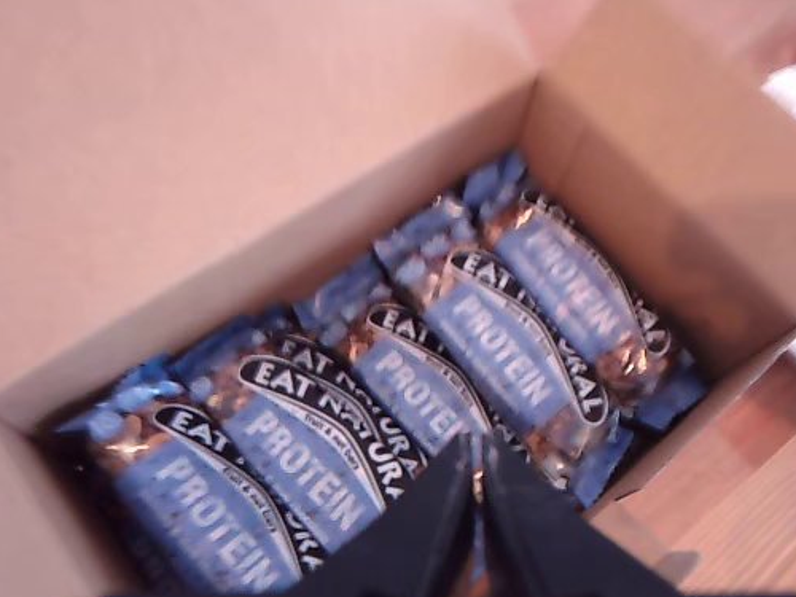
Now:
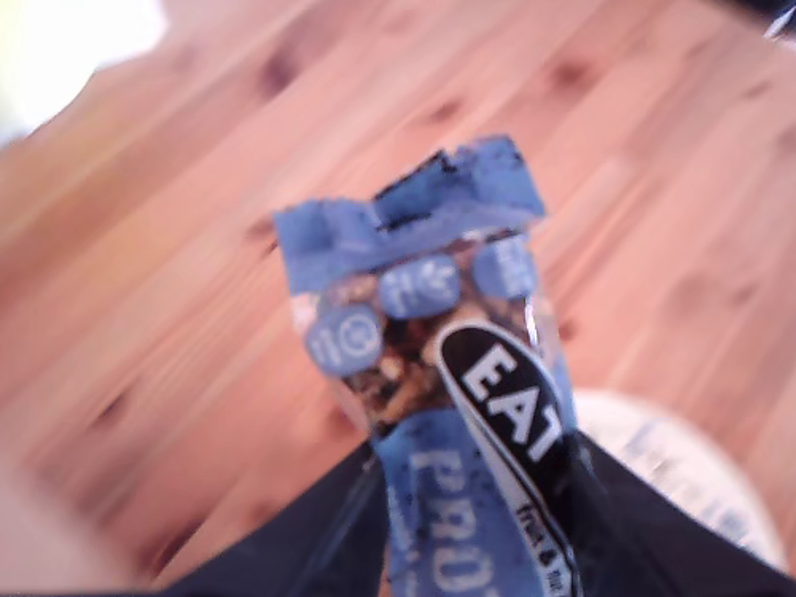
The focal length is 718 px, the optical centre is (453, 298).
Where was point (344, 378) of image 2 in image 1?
moved
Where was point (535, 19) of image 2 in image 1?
out of view
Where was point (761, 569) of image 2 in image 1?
on the gripper
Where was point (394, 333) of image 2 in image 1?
moved
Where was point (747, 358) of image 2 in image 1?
out of view
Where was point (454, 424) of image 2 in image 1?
moved
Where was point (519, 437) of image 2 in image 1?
moved
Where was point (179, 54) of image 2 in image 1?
out of view
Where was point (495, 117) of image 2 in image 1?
out of view
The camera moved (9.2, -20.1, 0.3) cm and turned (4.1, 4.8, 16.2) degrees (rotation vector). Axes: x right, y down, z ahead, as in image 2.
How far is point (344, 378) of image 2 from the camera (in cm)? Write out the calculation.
Match in image 1: it moved, so can't triangulate
Depth by eye ≈ 11.6 cm
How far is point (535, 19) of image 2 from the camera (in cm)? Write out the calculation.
Match in image 1: out of view, so can't triangulate
Depth by eye ≈ 61.6 cm
